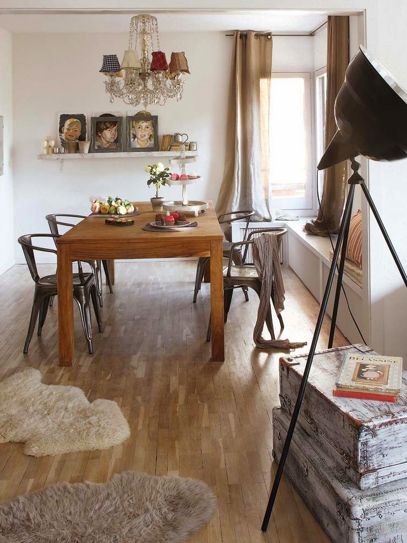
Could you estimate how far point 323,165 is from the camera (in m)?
2.38

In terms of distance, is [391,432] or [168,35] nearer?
[391,432]

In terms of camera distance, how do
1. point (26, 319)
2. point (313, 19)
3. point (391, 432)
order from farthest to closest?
point (313, 19), point (26, 319), point (391, 432)

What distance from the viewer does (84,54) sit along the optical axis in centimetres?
707

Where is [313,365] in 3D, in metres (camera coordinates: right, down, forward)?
(0.44, 0.38, 2.35)

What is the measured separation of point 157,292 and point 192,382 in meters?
2.33

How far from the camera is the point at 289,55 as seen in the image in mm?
7197

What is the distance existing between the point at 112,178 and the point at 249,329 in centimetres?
360

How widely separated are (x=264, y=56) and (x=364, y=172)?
162 inches

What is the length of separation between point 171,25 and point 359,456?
588cm

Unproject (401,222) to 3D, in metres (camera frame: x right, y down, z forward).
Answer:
(1.16, -0.29, 3.46)

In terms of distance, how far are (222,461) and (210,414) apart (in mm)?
483

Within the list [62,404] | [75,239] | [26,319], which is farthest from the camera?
[26,319]

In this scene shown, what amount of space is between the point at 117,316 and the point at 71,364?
1.17 meters

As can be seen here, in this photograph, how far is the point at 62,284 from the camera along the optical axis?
3.81 metres

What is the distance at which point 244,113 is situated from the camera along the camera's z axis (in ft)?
23.3

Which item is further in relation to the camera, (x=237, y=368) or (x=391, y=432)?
(x=237, y=368)

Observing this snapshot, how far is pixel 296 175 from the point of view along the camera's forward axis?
296 inches

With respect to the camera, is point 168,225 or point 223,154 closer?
point 168,225

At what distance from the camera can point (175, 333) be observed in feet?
14.7

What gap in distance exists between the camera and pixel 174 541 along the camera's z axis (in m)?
2.07

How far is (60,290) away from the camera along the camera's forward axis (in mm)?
3805

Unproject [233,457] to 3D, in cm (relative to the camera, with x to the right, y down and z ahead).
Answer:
(13, 83, 264)
